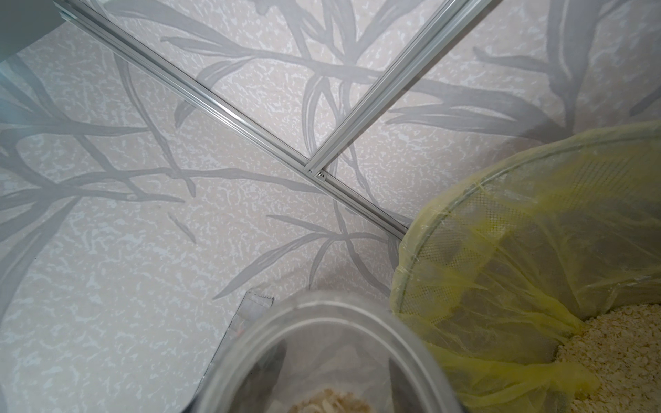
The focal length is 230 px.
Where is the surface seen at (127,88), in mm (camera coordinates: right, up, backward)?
(-392, 224, -467)

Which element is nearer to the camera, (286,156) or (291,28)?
(291,28)

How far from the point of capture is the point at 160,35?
0.444 m

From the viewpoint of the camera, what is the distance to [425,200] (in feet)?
1.820

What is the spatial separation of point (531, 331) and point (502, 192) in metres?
0.195

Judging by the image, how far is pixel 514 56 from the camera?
11.45 inches

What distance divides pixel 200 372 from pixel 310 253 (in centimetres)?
29.0

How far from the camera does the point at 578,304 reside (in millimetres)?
290

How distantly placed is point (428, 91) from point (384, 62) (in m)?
0.081

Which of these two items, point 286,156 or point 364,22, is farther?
point 286,156

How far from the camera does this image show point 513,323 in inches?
11.27

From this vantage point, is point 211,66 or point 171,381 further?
point 211,66

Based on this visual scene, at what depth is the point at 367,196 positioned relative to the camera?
0.620 m

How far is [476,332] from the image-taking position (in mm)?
269

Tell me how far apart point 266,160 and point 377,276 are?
1.317 feet

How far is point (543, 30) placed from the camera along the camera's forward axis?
26.3 centimetres

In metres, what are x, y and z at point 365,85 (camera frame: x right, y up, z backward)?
(0.070, 0.190, -0.385)
